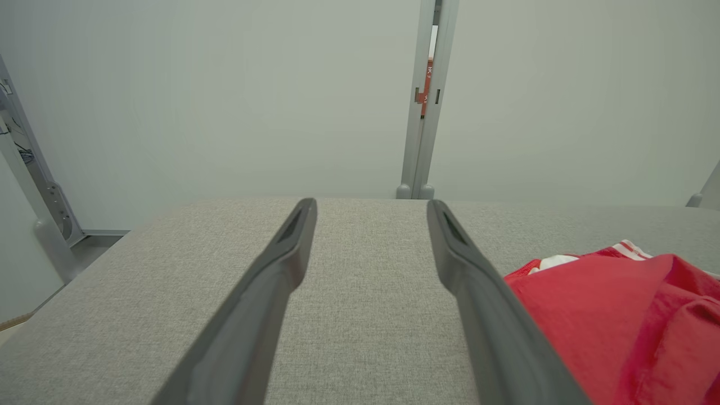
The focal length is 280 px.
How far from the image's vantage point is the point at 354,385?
7.36 inches

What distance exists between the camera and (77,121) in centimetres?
65.1

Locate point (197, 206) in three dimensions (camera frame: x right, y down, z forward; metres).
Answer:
(-0.250, 0.021, 0.415)

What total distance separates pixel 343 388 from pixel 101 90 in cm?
83.8

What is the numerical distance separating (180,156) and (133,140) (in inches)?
4.69

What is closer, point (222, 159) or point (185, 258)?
point (185, 258)

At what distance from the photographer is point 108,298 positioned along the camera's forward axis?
0.815 ft

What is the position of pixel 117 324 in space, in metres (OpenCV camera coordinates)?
(-0.208, 0.112, 0.223)

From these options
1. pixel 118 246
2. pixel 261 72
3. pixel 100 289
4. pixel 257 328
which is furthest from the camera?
pixel 261 72

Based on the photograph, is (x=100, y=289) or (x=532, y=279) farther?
(x=100, y=289)

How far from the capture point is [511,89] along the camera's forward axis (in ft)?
2.195

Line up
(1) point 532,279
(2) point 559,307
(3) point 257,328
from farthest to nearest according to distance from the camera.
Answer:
(1) point 532,279 → (2) point 559,307 → (3) point 257,328

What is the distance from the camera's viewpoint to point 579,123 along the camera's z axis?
28.22 inches

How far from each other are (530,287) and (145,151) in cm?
86.4

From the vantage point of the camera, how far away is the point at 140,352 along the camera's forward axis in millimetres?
201

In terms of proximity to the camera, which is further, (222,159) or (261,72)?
(222,159)

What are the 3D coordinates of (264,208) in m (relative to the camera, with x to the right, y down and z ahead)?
(-0.141, 0.022, 0.400)

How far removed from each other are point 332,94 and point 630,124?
808mm

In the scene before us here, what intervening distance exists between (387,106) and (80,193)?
2.917 feet

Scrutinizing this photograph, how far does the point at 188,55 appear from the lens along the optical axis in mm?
603

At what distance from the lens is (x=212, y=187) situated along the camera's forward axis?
29.64 inches

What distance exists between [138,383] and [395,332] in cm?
18.8

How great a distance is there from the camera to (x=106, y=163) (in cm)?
70.6
